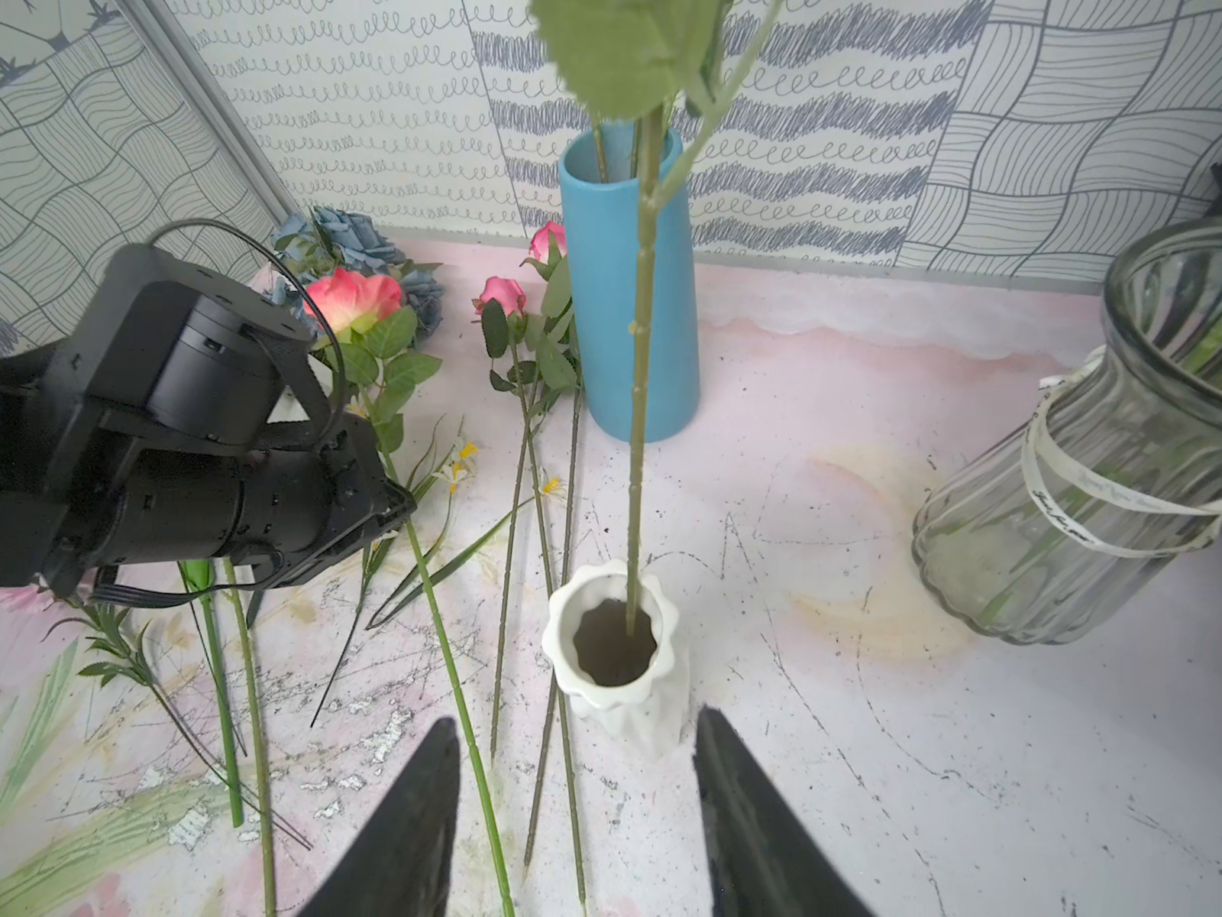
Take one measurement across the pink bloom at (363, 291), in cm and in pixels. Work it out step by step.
Real span ≈ 5.2 cm
Edge pixels: (324, 316), (389, 276)
Span in pixels = √((389 − 324)² + (316 − 276)²) = 76 px
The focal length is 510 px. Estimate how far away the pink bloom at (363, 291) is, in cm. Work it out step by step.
Distance from the camera = focal length × real span / span in pixels = 510 × 5.2 / 76 = 34.9 cm
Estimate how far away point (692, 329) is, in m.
0.371
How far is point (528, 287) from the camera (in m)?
0.582
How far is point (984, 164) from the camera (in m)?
0.422
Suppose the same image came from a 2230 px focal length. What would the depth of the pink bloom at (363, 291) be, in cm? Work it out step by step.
Distance from the camera = focal length × real span / span in pixels = 2230 × 5.2 / 76 = 152.6 cm
